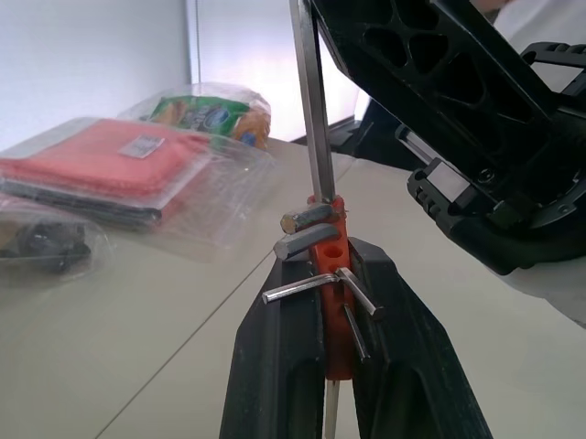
[request] Find the real distance, not the image one, between the spot at x=155, y=215 and the spot at x=558, y=299.
[reply] about 371 mm
[request] Along the viewing direction, how far away is the spot at x=74, y=212?
[reply] about 408 mm
[request] How far does the spot at x=200, y=343 lie from the point of view of this shot?
[reply] about 292 mm
[request] In three-dimensional space, how far apart are the spot at x=200, y=343 and the spot at x=378, y=331?
[reply] about 262 mm
[request] the spot at x=157, y=236 or the spot at x=558, y=299 nearer to camera
[reply] the spot at x=558, y=299
[request] Need the closer of the spot at x=572, y=228 and the spot at x=155, y=215 to the camera.
[reply] the spot at x=572, y=228
